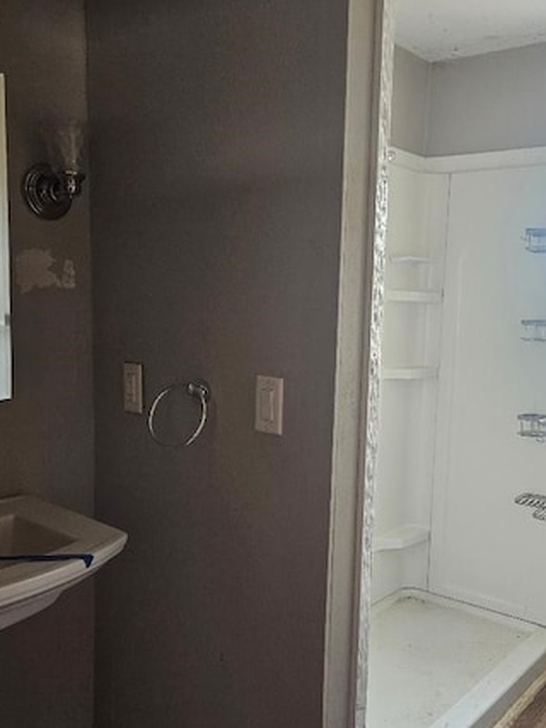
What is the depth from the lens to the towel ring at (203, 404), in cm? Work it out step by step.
Edge pixels: (178, 383), (178, 448)
Actual size parallel to the image plane: about 14.4 cm
Size in the image = 448 - 383 = 65 px
Focal length: about 710 px
Distance = focal length * actual size / size in the image = 710 * 14.4 / 65 = 157.3 cm
